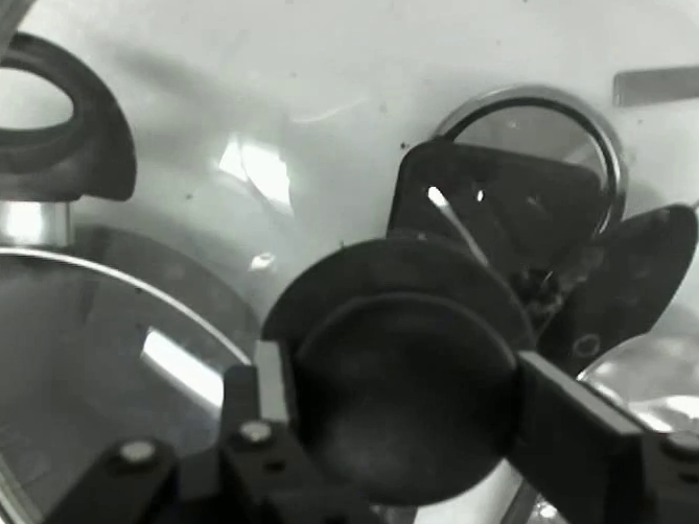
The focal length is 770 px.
distance camera to the point at x=476, y=380: 15cm
the point at x=229, y=223 depth: 37cm
distance the point at x=393, y=163 to the point at x=668, y=132: 12cm
